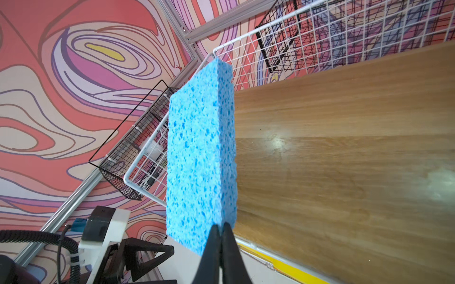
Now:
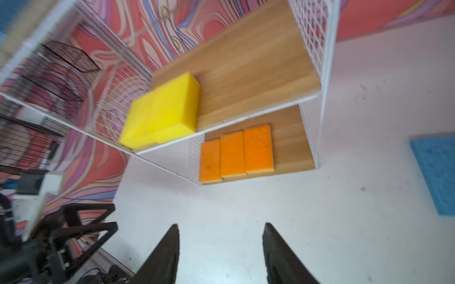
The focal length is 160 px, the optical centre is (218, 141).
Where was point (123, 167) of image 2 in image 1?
hidden
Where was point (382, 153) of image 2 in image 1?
out of view
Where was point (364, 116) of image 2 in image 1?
out of view
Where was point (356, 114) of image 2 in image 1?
out of view
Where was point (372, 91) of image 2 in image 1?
out of view
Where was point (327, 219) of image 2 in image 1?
out of view
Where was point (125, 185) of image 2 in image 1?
hidden
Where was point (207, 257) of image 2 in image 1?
out of view
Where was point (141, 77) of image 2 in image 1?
hidden
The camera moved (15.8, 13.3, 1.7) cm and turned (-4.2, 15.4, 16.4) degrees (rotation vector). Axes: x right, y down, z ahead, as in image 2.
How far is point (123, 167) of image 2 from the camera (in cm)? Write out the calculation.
Match in image 1: hidden, so can't triangulate
Depth ~ 75.5 cm
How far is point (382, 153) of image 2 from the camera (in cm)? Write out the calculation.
Match in image 1: out of view, so can't triangulate
Depth ~ 31.4 cm
